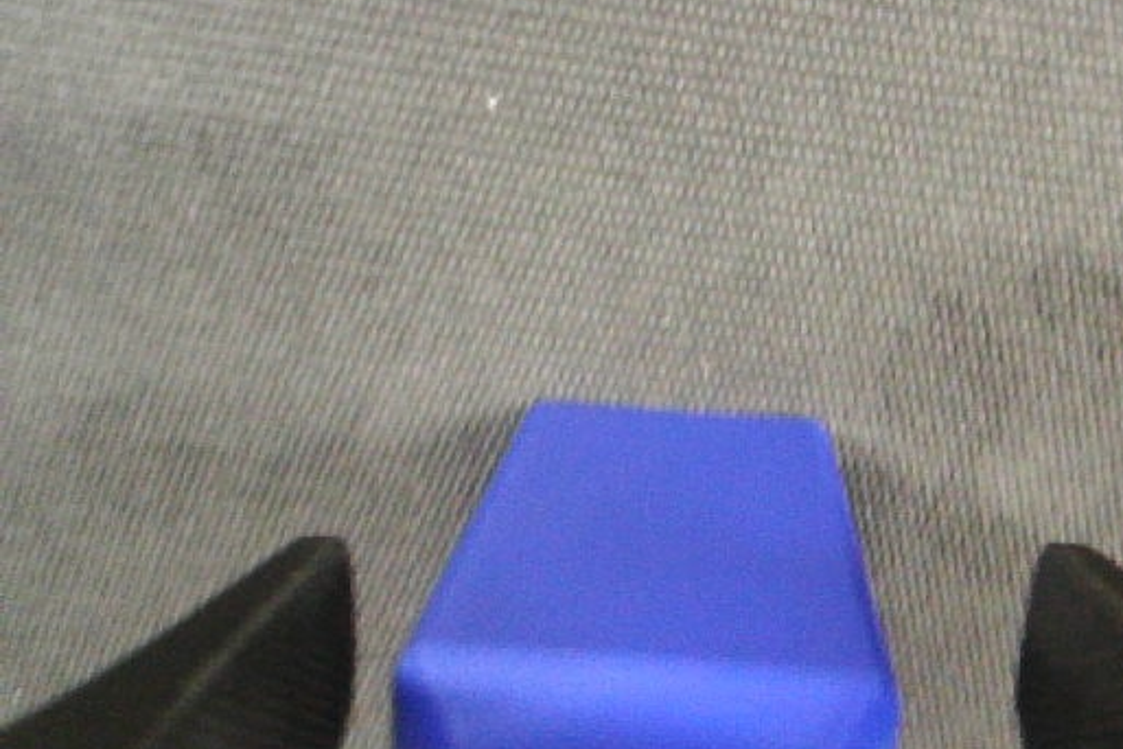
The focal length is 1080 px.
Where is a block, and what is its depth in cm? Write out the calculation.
Pixel: (660, 607)
Endpoints: (401, 657), (887, 657)
Apparent size = 887 − 401 = 486 px
Physical size ≈ 4.4 cm
Depth = focal length × physical size / apparent size = 1080 × 4.4 / 486 = 9.8 cm
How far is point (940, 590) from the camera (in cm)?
17.5
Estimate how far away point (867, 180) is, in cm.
16.0
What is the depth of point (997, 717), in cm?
18.0
